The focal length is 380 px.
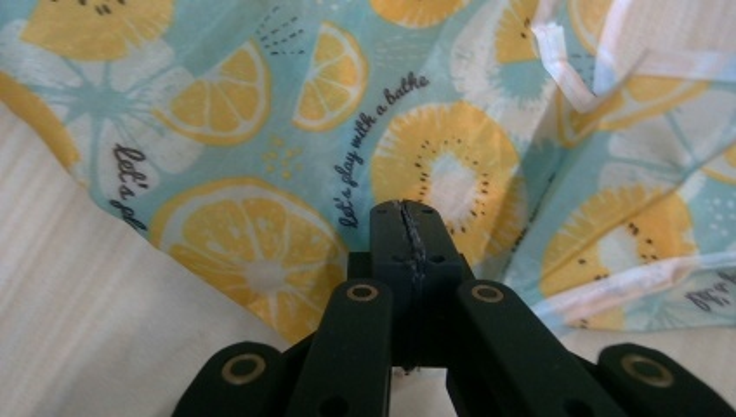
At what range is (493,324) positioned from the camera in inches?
2.52

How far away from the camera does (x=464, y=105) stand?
12.5 centimetres

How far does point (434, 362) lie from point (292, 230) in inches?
1.85

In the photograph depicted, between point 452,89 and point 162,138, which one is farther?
point 452,89

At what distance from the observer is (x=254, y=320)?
93 mm

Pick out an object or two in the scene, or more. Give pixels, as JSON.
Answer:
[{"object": "citrus-print fabric bag", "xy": [261, 131]}]

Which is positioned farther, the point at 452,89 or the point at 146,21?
the point at 452,89

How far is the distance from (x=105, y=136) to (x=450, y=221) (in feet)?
0.307

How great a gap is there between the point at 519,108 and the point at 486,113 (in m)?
0.012

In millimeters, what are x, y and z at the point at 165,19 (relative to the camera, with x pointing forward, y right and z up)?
(91, -49, 46)

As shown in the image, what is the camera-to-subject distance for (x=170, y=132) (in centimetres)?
9.3

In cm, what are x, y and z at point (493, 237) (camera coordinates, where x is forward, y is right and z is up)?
(11.5, 3.8, -0.9)

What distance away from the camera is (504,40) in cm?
12.8

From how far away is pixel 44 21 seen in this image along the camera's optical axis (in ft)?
0.299

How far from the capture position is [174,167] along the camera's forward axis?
9.3 cm

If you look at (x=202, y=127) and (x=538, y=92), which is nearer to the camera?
(x=202, y=127)

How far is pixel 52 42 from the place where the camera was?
8.8 cm
